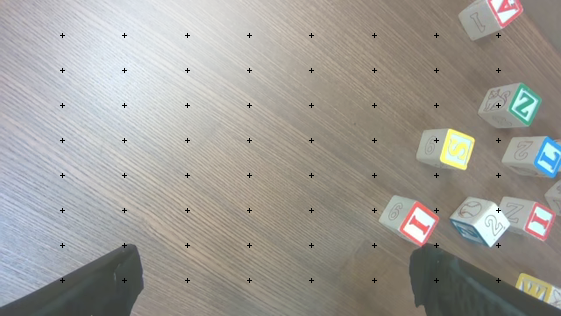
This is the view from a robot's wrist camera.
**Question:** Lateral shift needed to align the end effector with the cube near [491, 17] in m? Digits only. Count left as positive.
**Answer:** -0.188

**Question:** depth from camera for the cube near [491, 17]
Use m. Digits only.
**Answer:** 0.252

